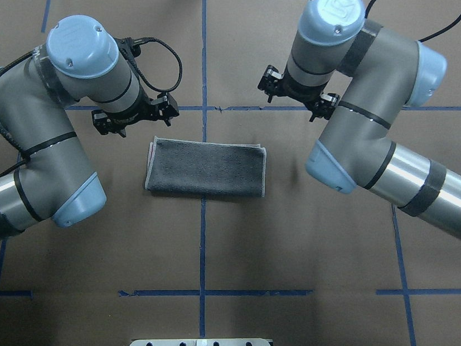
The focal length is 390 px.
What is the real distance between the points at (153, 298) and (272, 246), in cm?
25.7
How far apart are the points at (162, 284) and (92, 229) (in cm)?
18.2
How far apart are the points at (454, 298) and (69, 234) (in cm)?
77.1
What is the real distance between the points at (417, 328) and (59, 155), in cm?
70.9
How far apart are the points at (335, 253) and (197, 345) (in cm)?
31.9
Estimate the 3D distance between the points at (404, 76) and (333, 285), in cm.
44.4
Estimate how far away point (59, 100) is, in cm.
50.3
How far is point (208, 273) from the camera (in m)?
0.769
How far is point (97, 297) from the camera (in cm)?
75.1
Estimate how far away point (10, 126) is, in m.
0.497
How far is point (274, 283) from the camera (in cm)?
76.6
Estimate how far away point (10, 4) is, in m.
0.992
